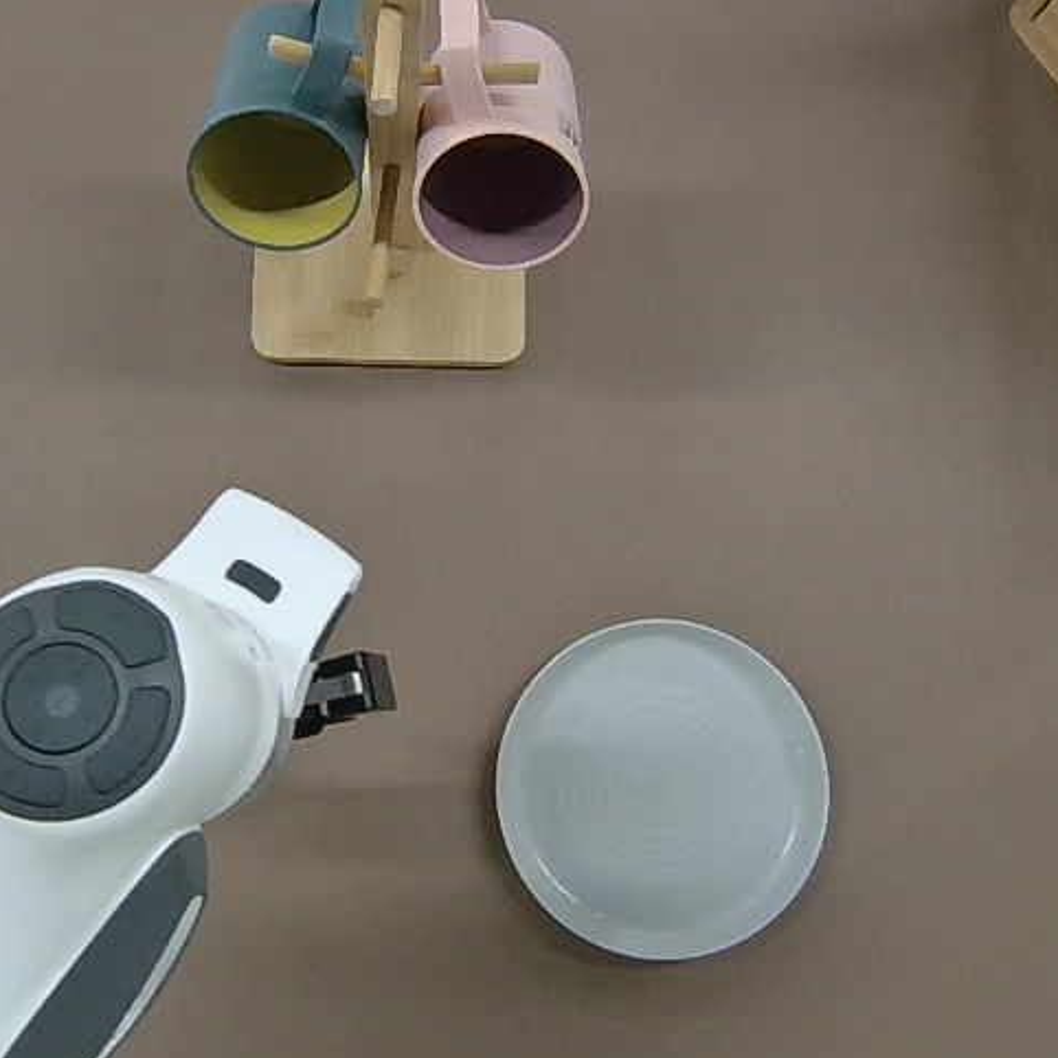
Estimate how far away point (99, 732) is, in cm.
42.3
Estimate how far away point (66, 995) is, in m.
0.450
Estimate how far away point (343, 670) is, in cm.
67.1
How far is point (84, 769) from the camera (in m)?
0.420
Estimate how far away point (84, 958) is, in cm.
45.2
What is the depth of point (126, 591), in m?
0.445
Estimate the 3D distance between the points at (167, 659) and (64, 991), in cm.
10.6
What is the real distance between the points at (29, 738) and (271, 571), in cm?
17.0
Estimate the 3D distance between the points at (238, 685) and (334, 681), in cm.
19.5
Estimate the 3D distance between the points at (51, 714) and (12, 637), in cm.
2.5
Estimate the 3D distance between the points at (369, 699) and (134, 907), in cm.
22.0
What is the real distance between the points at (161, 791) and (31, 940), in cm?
5.8
